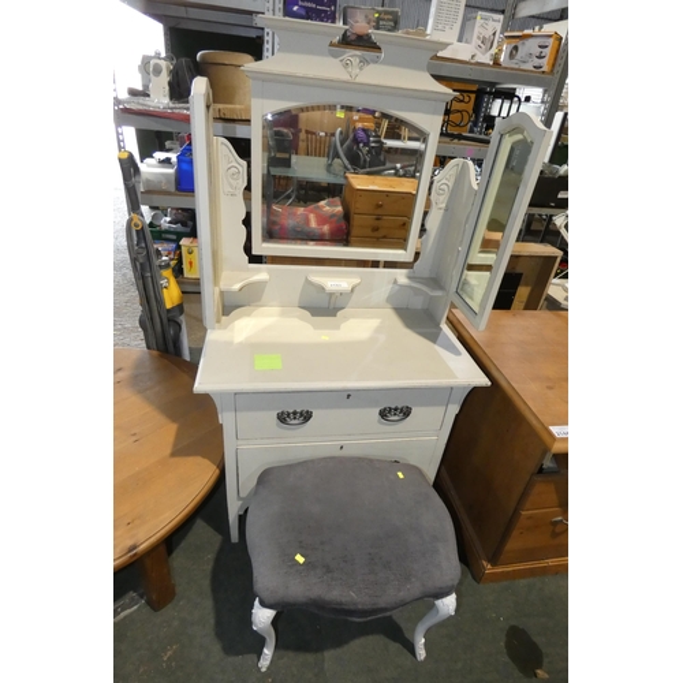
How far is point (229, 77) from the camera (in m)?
1.648
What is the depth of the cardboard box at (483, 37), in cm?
192.8
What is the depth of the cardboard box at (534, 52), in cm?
202.3
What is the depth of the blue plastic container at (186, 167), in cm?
194.2
